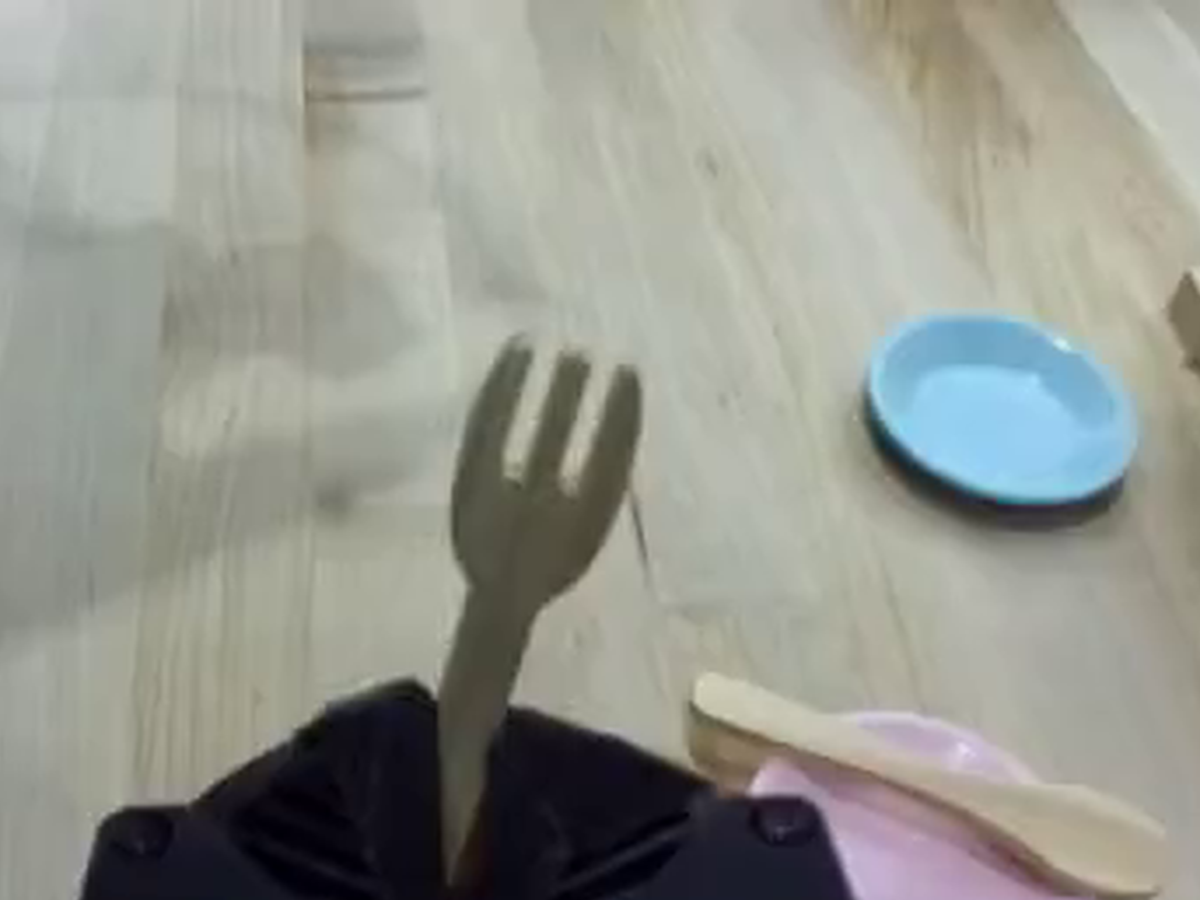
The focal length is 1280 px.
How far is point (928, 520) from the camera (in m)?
0.363
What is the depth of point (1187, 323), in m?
0.412
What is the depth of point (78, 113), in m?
0.462
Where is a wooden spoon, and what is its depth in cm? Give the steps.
Position in the image: (1086, 842)
Endpoints: (690, 720), (1165, 867)
Size in the image = sqrt((1165 - 690)**2 + (867 - 720)**2) = 497 px
Actual size ~ 10.7 cm
Distance from the camera = focal length * actual size / size in the image = 1280 * 10.7 / 497 = 27.6 cm
